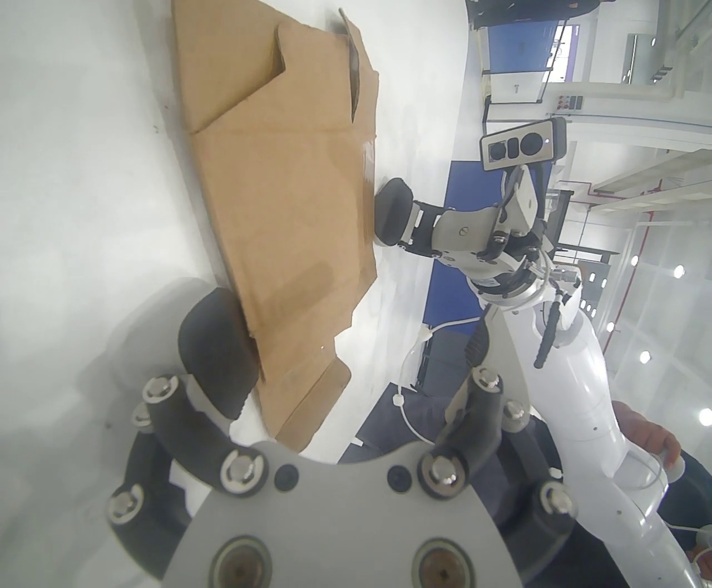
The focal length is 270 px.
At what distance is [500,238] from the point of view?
0.17m

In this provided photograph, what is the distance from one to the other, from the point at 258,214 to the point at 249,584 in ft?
0.37

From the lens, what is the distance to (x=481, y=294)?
28.2 centimetres

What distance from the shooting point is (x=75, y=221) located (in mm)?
63

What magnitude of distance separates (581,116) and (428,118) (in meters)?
6.72

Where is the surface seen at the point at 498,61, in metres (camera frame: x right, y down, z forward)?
(2.423, -3.676, 3.951)

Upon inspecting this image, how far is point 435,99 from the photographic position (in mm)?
329

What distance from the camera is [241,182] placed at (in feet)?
0.34

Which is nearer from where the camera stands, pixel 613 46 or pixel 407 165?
pixel 407 165

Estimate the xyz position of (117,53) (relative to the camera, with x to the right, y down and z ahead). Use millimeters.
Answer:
(-58, -61, 60)

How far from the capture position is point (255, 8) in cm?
8.9

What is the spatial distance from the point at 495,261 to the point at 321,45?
0.18 m

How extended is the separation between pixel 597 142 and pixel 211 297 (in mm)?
7444

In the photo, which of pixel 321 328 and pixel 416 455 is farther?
pixel 321 328

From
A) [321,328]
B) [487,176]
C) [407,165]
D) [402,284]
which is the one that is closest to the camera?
[321,328]

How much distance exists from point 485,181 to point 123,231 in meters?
0.67

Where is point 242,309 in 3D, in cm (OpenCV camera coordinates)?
(-4.4, 0.7, 11.4)

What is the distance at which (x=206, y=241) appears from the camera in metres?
0.10

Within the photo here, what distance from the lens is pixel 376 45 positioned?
0.567 ft

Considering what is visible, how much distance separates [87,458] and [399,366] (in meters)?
0.47

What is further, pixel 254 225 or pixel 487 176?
pixel 487 176

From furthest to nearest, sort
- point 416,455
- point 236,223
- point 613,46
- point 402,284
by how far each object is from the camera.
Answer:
point 613,46 > point 402,284 > point 236,223 > point 416,455

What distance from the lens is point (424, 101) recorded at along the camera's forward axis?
29.0cm
